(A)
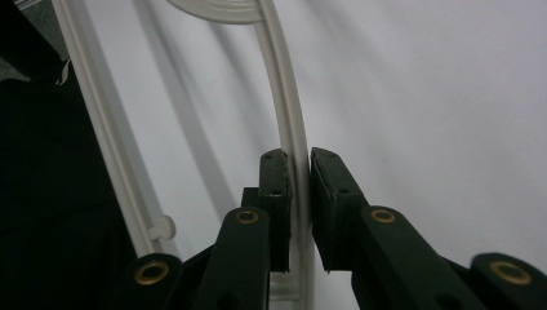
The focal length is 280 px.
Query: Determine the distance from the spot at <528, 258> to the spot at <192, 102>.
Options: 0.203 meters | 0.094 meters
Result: 0.203 meters
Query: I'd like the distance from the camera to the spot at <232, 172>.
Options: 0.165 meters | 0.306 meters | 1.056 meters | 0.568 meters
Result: 0.165 meters
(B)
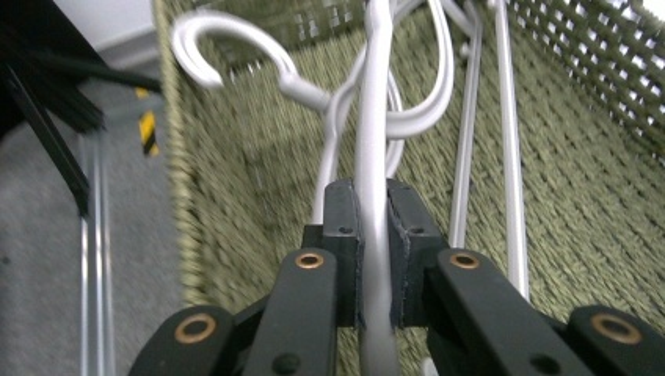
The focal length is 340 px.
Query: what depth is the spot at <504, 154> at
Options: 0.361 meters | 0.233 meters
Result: 0.233 meters
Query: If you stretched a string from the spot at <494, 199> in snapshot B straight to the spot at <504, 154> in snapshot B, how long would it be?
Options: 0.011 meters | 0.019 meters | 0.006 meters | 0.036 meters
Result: 0.036 meters
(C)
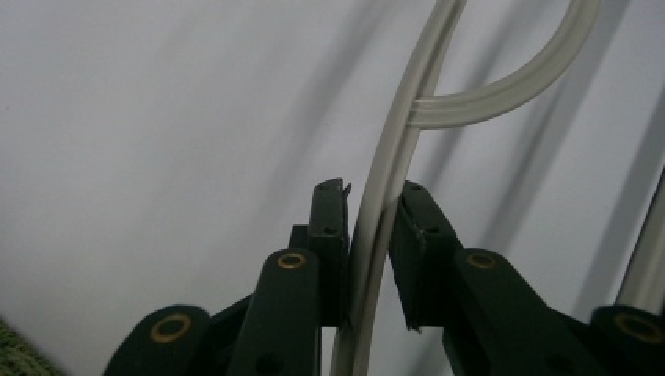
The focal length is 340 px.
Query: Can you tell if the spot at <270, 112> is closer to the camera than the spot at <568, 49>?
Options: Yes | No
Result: No
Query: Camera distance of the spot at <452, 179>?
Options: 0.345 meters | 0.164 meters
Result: 0.164 meters
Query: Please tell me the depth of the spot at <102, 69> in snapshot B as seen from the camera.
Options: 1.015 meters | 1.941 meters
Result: 1.015 meters
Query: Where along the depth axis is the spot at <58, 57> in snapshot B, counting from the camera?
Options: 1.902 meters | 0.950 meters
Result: 0.950 meters
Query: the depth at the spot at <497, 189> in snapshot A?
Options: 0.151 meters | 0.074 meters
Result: 0.151 meters
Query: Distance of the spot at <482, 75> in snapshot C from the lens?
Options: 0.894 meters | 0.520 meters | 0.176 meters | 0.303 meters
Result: 0.176 meters
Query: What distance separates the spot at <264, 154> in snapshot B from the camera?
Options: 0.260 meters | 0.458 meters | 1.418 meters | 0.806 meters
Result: 0.260 meters
